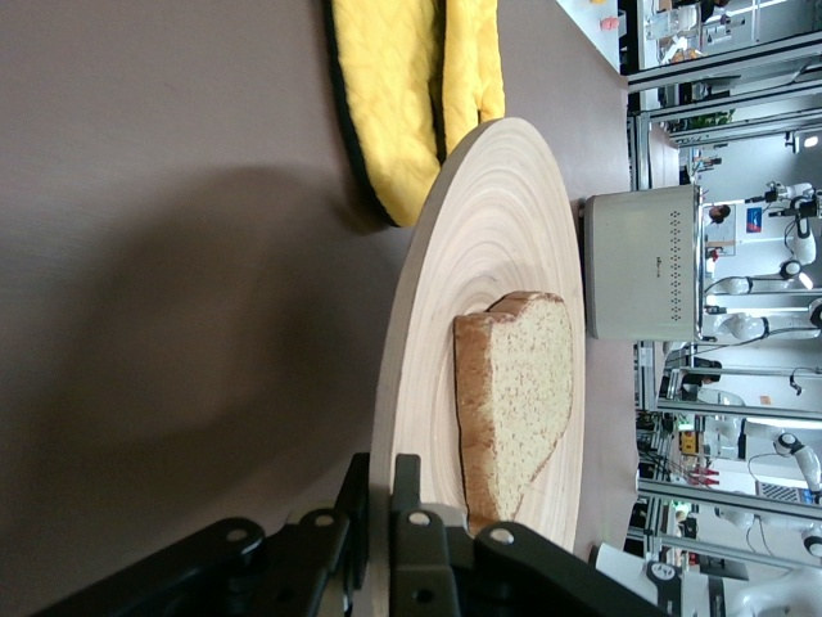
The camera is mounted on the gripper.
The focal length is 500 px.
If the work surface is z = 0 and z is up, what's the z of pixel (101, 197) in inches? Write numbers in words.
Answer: zero inches
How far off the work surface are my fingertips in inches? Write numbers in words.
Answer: four inches
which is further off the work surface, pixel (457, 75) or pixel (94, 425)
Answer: pixel (457, 75)
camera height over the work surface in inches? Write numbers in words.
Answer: seven inches
